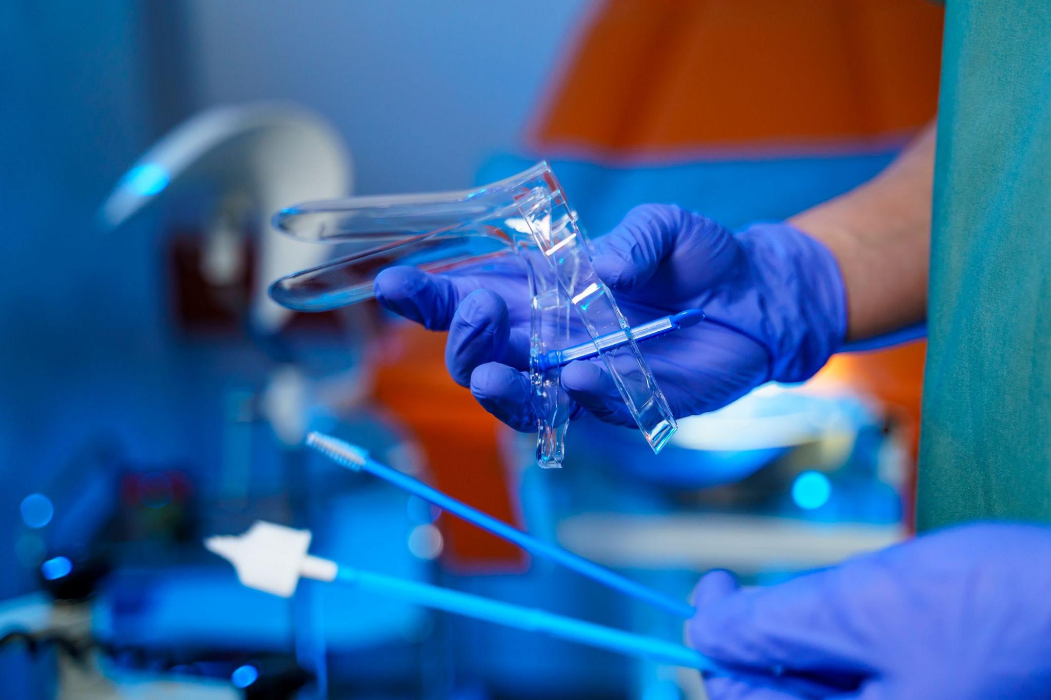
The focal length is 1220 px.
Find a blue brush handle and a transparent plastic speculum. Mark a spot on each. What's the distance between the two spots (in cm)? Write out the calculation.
Blue brush handle: pixel (493, 524), depth ≈ 38.6 cm
Transparent plastic speculum: pixel (478, 241), depth ≈ 44.5 cm
Offset across the image ≈ 9.5 cm
Depth offset = 44.5 - 38.6 = 5.9 cm
Distance = √(offset across the image² + depth offset²) = √(9.5² + 5.9²) = 11.2 cm
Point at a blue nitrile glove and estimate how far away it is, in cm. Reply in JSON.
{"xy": [649, 283], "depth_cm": 45.2}
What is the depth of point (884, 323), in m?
0.491
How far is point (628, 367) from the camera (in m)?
0.405
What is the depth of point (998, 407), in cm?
37.8
